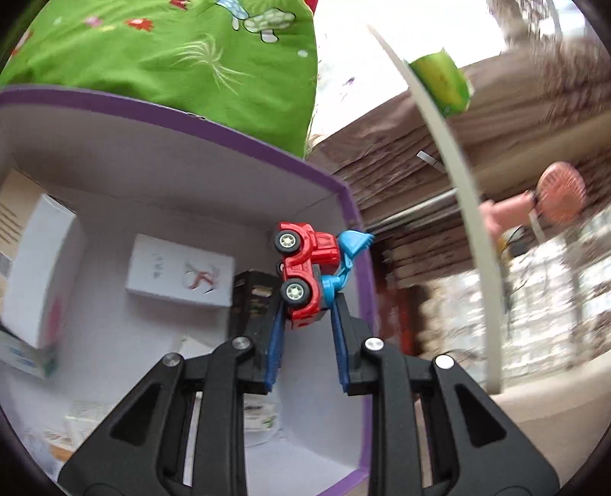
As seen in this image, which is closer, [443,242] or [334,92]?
[334,92]

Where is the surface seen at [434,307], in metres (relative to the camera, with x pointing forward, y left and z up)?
(1.294, -0.791, -0.447)

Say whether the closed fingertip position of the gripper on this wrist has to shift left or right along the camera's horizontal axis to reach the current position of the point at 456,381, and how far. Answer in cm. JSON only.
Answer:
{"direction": "right", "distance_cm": 4.6}

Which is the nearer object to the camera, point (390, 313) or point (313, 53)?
point (313, 53)

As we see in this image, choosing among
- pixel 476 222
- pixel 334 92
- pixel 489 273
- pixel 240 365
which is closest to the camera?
pixel 240 365

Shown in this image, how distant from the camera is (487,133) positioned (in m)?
0.711

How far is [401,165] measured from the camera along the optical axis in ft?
3.255

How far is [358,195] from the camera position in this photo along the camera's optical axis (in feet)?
4.006

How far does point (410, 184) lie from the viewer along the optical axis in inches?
42.79

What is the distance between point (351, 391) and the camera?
2.59 inches

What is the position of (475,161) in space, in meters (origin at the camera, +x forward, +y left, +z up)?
(0.815, -0.740, 0.336)

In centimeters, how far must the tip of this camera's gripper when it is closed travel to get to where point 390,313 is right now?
142.2

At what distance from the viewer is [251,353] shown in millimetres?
72

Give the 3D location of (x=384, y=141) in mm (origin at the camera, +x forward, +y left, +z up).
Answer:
(914, -324, 412)

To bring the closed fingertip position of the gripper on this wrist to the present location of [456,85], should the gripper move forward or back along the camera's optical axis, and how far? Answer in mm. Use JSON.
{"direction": "forward", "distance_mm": 249}

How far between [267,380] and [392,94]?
3.294 ft

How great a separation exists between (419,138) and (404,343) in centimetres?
125.4

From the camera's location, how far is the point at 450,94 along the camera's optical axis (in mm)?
395

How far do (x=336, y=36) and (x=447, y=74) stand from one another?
0.440 m

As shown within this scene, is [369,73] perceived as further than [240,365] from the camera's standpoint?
Yes

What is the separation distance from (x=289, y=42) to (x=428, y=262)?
51.49 inches

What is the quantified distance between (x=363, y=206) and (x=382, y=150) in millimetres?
387

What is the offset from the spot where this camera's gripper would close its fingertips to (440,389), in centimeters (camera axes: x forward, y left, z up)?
(-7.7, -3.9, -1.0)

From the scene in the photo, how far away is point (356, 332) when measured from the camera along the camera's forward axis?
0.086 meters

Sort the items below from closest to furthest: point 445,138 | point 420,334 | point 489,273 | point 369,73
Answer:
point 489,273 < point 445,138 < point 369,73 < point 420,334

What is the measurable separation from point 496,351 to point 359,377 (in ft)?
0.875

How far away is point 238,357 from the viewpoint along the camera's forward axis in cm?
6.7
